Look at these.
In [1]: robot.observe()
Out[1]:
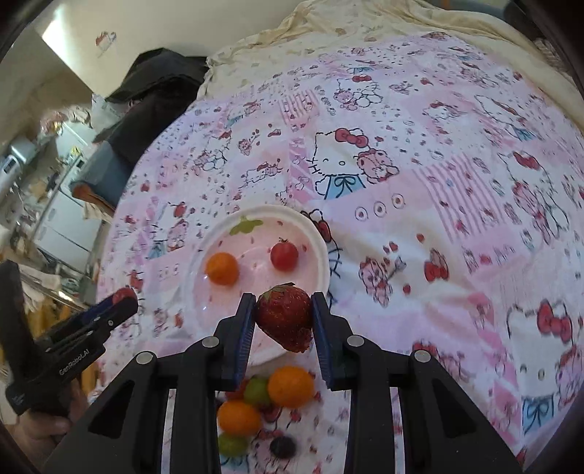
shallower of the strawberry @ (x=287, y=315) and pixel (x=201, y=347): pixel (x=201, y=347)
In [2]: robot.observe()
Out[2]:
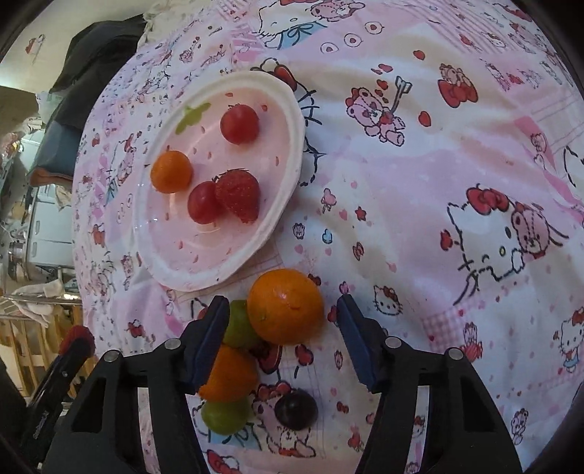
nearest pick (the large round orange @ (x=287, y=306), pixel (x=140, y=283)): the large round orange @ (x=287, y=306)
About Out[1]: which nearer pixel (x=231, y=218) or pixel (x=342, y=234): pixel (x=342, y=234)
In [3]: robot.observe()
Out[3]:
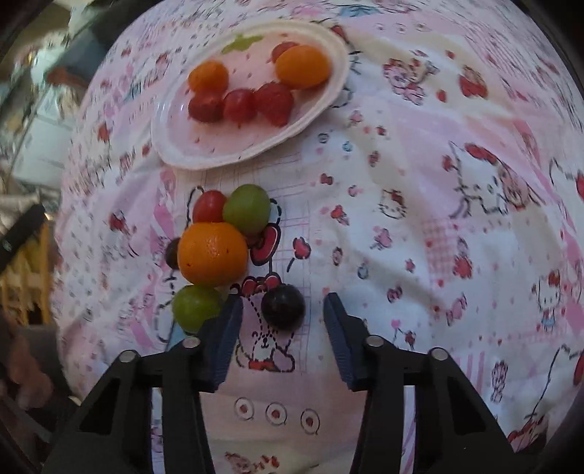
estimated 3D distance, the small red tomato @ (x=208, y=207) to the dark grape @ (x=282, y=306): 3.3 in
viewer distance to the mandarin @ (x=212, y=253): 4.7 in
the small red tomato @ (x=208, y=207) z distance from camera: 5.8 in
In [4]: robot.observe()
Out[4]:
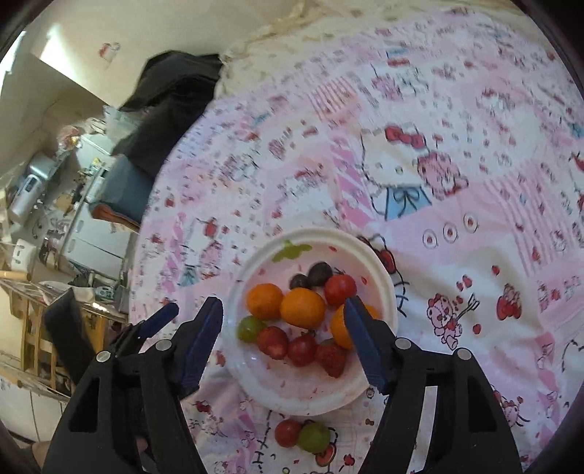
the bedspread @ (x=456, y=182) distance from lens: 6.5 in
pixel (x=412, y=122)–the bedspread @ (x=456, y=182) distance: 4.2 in
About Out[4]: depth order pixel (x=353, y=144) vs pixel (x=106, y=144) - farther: pixel (x=106, y=144)
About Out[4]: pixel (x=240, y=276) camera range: 10.9 in
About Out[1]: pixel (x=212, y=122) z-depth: 21.9 in
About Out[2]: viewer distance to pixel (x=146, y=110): 10.4 in
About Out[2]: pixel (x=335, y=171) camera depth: 4.7 in
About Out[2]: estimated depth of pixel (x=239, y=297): 6.1 in
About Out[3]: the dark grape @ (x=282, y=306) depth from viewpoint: 4.6 in
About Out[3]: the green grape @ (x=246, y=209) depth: 5.3 in
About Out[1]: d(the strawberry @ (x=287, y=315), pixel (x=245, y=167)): 12.8 in
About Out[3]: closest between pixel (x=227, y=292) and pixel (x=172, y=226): pixel (x=227, y=292)
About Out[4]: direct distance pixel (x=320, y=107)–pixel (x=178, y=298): 15.8 in
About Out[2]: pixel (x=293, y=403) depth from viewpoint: 4.2 in
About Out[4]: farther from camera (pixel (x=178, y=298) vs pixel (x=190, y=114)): pixel (x=190, y=114)
